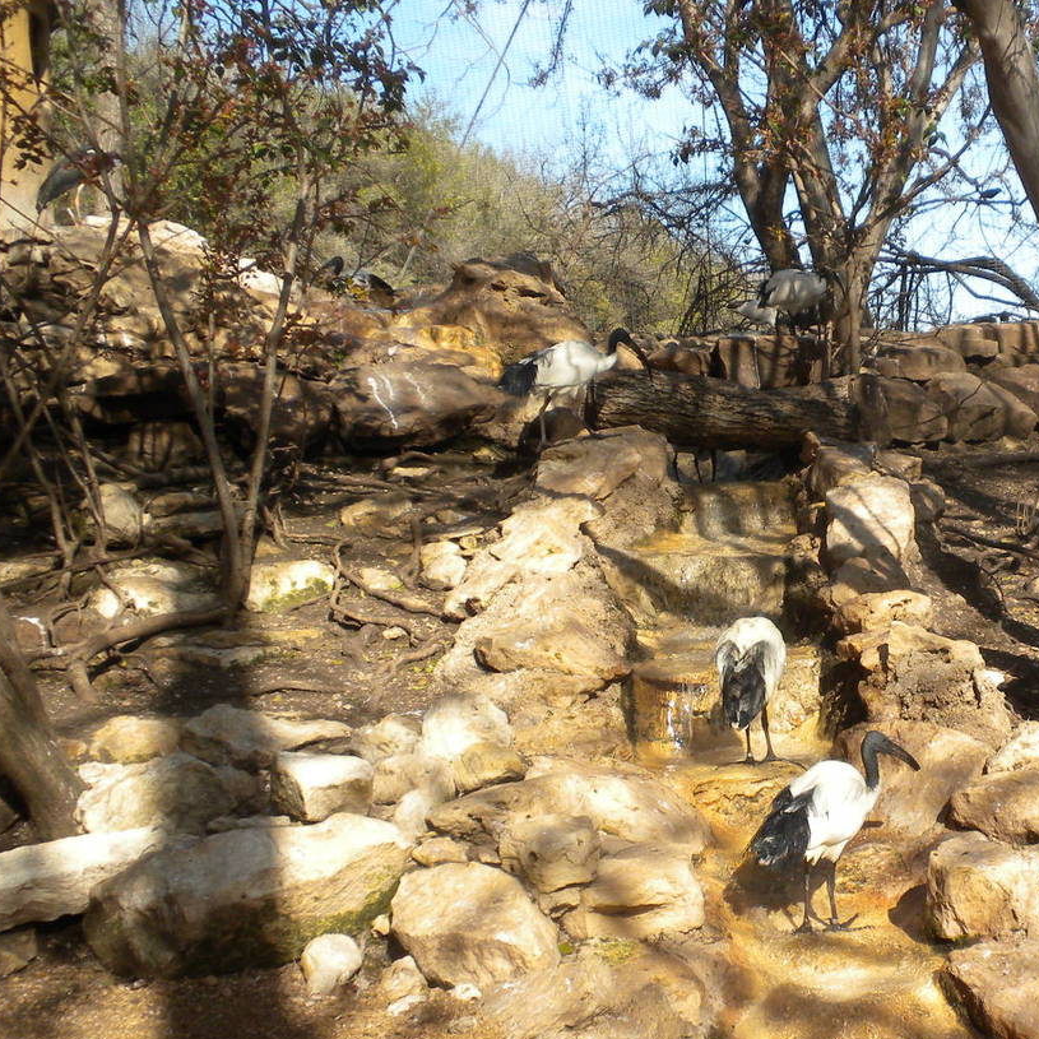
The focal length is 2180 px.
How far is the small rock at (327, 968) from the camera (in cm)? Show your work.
Edges: (330, 932), (330, 995)
True span ~ 14.8 cm
Span in pixels = 995 - 932 = 63 px
Distance from the camera = focal length * true span / span in pixels = 2180 * 14.8 / 63 = 512.1 cm
